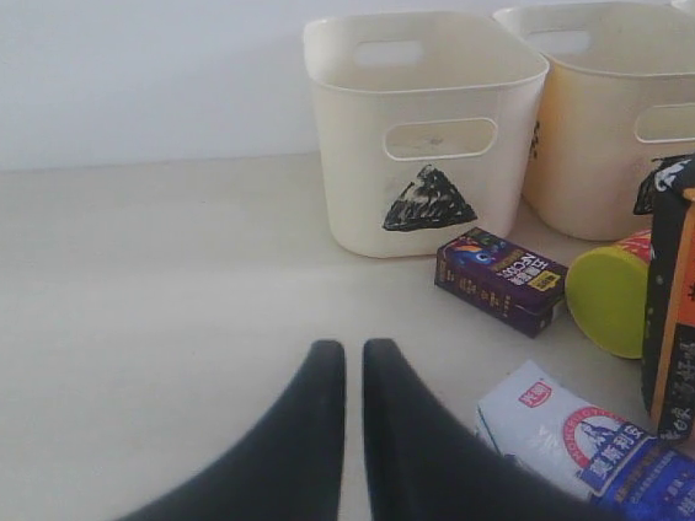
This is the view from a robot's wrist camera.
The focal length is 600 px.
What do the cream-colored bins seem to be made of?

Plastic

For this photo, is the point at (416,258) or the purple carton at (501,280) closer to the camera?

purple carton at (501,280)

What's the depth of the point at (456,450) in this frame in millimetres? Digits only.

76

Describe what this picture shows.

A dark two-fingered gripper reaches over a pale surface with cream-colored bins at the back and several packaged items on the right, including a purple box, a container with a yellow end, and a blue and white package.

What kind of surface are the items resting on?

They are resting on a flat, pale surface that looks like a tabletop.

